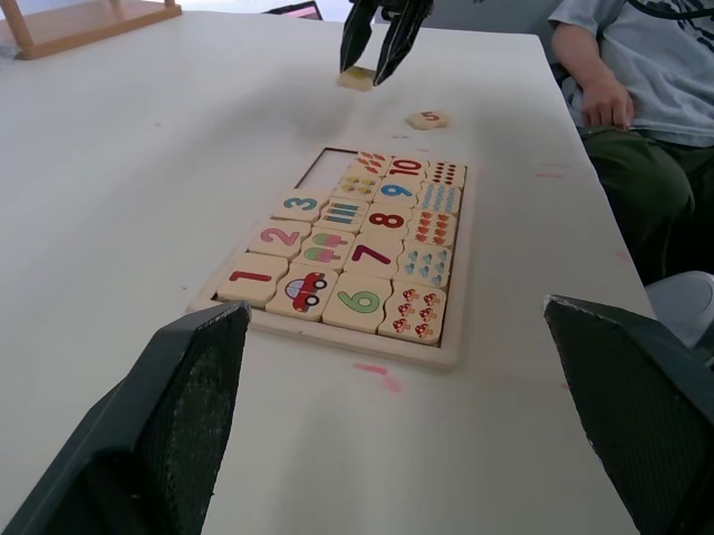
<question>Could you tell me how far apart the spot at (397, 164) and the spot at (393, 469) really are? (Unit: millimetres) Format: JSON</question>
<answer>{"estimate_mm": 229}</answer>
<question>Please determine whether the spot at (329, 379) is closer to the camera than the spot at (397, 164). Format: JSON</question>
<answer>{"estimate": true}</answer>
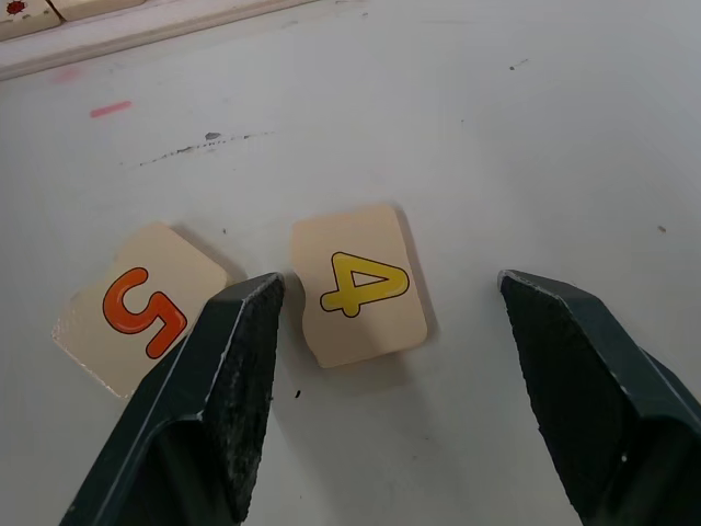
<question>Could you tell me how far apart the spot at (55, 359) and the spot at (380, 135) really are? (Unit: millimetres) Format: JSON</question>
<answer>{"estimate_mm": 98}</answer>
<question>Please determine whether the spot at (93, 187) is closer to the camera than the spot at (251, 439). Format: JSON</question>
<answer>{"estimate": false}</answer>
